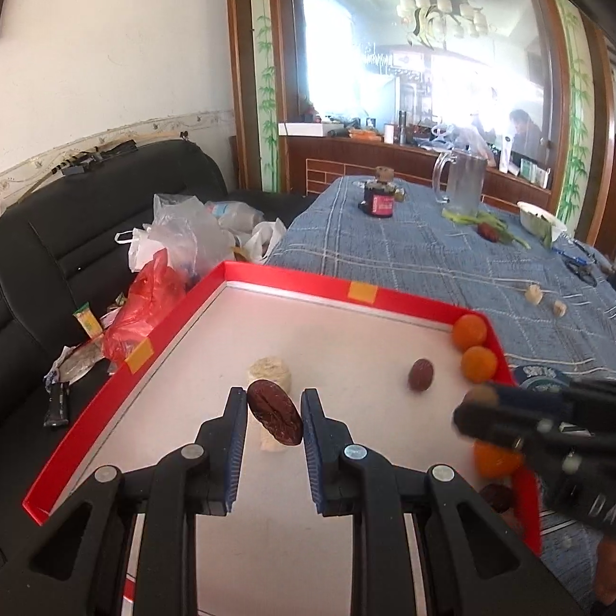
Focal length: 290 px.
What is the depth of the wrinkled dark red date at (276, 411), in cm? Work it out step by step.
Actual span ~ 1.6 cm
Opposite edges: (263, 425), (290, 399)
Span in pixels = sqrt((290 - 263)**2 + (425 - 399)**2) = 37 px
Depth = focal length * actual span / span in pixels = 290 * 1.6 / 37 = 12.5 cm
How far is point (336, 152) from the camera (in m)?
1.057
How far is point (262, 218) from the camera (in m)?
1.060
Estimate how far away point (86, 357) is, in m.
0.658
